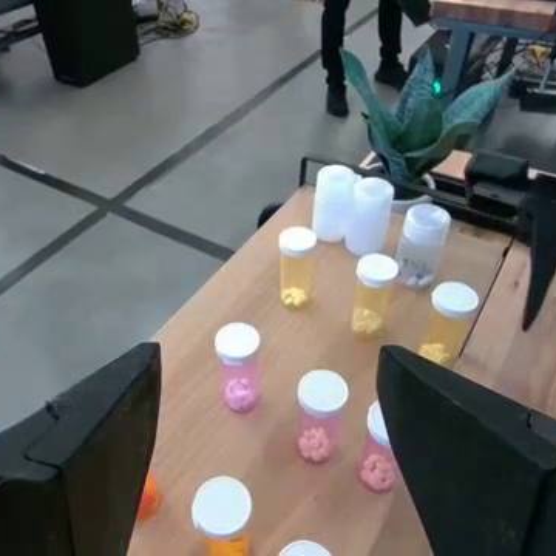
After going 20 centimetres forward, am I still short of the white cap located at (x=221, y=502)?
Answer: no
After going 10 centimetres forward, am I still short of the pink bottle located at (x=238, y=339)?
Answer: yes
After going 10 centimetres forward, am I still short of the yellow bottle located at (x=297, y=240)?
Answer: yes
